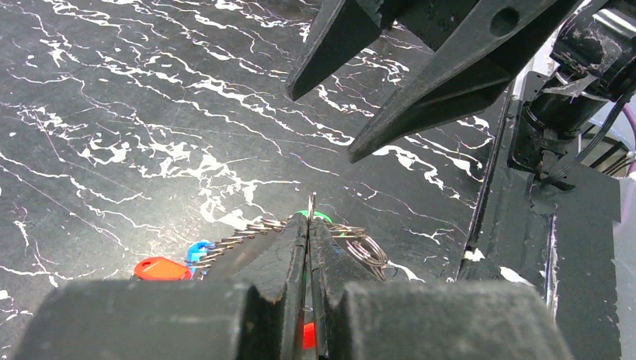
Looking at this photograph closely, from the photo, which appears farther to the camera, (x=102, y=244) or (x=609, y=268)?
(x=609, y=268)

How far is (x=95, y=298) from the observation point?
0.03 meters

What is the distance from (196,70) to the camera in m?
0.39

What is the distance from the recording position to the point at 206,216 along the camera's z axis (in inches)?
11.06

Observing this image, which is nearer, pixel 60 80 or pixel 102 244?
pixel 102 244

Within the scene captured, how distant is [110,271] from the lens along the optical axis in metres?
0.24

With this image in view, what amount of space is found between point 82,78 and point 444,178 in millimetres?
404

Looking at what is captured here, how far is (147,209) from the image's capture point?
0.28 meters

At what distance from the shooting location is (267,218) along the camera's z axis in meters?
0.29

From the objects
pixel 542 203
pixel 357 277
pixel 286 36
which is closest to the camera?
pixel 357 277

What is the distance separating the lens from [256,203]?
0.29m

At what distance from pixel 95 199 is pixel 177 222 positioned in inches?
2.93

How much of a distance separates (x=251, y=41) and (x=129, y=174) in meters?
0.25

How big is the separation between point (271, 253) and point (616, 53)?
0.37m

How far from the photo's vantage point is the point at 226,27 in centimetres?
45.9

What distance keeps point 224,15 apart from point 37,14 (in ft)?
0.77

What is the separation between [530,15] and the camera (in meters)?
0.11

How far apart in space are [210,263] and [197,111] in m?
0.23

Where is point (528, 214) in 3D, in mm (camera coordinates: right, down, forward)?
(206, 34, 329)

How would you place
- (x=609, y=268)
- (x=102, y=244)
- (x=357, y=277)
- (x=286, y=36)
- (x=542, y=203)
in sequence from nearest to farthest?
(x=357, y=277) < (x=102, y=244) < (x=609, y=268) < (x=542, y=203) < (x=286, y=36)

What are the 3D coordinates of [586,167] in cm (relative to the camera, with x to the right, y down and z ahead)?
(30.0, -1.3, 37.4)

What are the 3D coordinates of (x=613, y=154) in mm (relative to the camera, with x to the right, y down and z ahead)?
(349, -30, 396)

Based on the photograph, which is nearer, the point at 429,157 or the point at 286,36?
the point at 429,157
